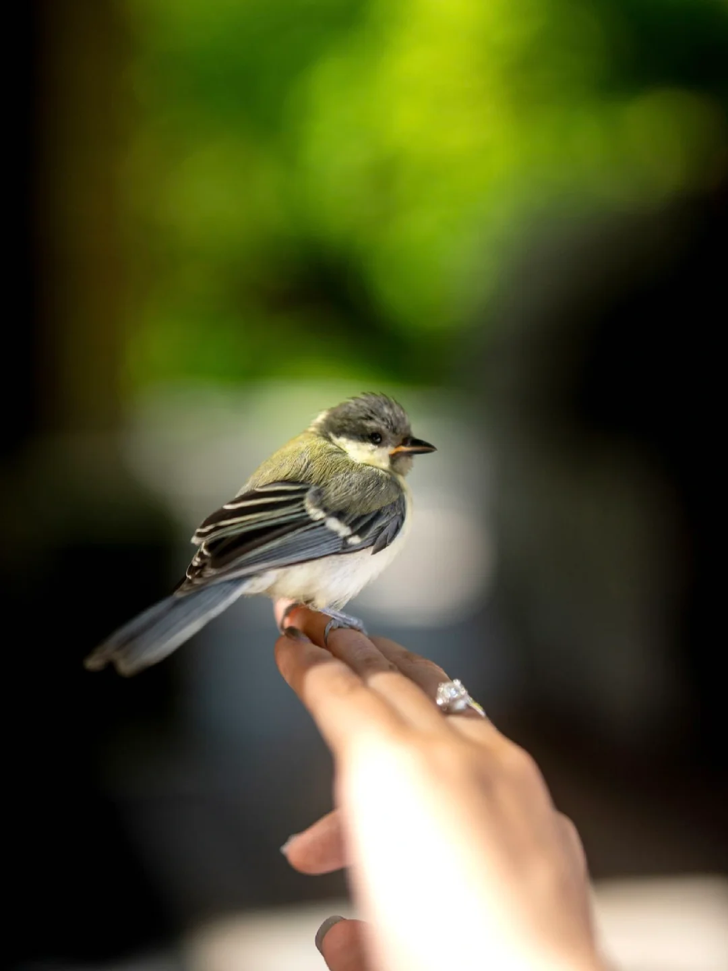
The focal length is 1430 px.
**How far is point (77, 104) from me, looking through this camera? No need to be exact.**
Point (77, 104) sits about 50 cm away.

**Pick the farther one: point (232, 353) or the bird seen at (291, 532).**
The more distant is point (232, 353).

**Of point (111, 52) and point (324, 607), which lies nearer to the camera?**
Going with point (324, 607).

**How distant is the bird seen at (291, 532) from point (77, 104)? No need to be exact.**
Somewhere around 20 cm.

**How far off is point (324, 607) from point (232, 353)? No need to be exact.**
roughly 11 cm

